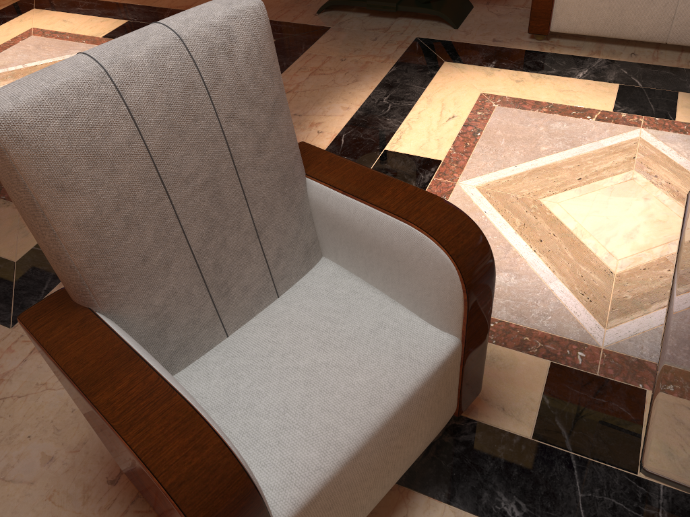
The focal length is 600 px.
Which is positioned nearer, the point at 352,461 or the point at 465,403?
the point at 352,461

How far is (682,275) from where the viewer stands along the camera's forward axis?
1149 millimetres

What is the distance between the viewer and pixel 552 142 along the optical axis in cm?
236

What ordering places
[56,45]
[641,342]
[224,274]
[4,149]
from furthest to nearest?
1. [56,45]
2. [641,342]
3. [224,274]
4. [4,149]

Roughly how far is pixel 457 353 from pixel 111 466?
0.90 m

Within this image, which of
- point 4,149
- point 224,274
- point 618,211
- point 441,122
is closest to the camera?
point 4,149

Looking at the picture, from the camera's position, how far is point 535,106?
2.56 metres

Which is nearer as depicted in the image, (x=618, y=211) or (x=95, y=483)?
(x=95, y=483)

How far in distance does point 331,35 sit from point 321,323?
237cm

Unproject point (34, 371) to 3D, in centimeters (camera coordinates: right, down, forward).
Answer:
(-89, 39, 171)

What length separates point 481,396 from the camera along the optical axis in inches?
60.7

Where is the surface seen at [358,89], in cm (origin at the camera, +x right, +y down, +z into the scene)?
(6, -68, 279)

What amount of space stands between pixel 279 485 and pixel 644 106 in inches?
87.6

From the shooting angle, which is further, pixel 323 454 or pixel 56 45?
pixel 56 45

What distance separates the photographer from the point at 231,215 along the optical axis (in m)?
1.18

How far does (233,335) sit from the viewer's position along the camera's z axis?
1277mm

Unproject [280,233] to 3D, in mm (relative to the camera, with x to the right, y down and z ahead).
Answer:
(-140, -3, 1295)

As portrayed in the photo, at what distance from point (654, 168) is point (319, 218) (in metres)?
1.46

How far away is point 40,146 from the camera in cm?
90

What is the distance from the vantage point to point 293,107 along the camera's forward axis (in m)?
2.71

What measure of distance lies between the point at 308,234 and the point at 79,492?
0.83 m

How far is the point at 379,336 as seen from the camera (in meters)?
1.24

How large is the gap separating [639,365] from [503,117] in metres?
1.27
